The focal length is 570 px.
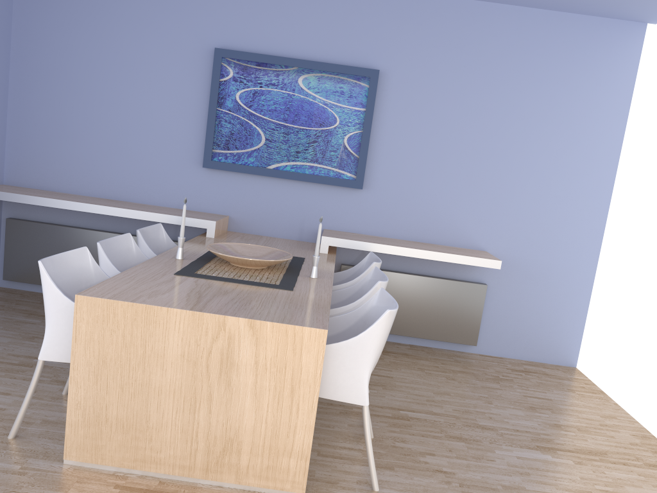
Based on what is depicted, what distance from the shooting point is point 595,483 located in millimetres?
2781

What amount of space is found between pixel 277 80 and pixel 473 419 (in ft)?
9.05

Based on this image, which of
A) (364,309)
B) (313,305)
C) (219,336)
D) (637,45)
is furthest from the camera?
(637,45)

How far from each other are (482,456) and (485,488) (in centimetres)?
31

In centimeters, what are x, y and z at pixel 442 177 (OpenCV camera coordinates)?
(89, -54, 444)

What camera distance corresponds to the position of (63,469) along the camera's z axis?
2298mm

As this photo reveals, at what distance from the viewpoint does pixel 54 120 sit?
446 cm

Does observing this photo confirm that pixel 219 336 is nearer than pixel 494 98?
Yes

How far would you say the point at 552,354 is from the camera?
461 centimetres

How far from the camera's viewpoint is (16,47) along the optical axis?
4395 millimetres

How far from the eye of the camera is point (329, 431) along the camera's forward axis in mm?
2937

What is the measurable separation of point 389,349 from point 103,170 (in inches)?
105

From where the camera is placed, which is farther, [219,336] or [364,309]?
[364,309]

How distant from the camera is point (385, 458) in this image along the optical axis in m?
2.74

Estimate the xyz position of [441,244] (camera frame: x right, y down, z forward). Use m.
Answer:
(0.90, -0.02, 4.51)

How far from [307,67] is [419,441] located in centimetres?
278

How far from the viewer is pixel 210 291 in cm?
256

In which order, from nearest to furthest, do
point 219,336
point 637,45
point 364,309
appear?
point 219,336, point 364,309, point 637,45

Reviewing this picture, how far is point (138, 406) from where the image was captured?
7.52ft

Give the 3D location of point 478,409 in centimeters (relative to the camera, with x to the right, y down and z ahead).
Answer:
(92, 100, 348)

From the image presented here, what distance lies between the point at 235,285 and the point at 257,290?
0.40 ft

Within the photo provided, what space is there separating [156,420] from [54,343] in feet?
1.88
